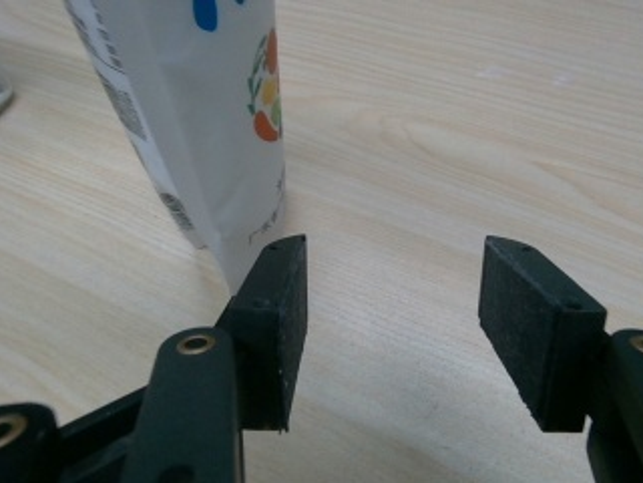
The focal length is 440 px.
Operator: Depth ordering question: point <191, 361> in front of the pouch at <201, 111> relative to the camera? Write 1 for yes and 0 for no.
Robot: 1
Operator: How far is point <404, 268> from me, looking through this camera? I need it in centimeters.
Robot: 17.0 cm from the camera.
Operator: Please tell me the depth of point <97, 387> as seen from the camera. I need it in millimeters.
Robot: I'd say 148 mm.
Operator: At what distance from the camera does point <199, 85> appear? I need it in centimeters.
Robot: Close to 10.6 cm.
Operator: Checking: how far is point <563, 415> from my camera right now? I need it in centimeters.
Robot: I'd estimate 7.2 cm.
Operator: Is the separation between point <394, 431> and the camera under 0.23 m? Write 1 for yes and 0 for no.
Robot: 1
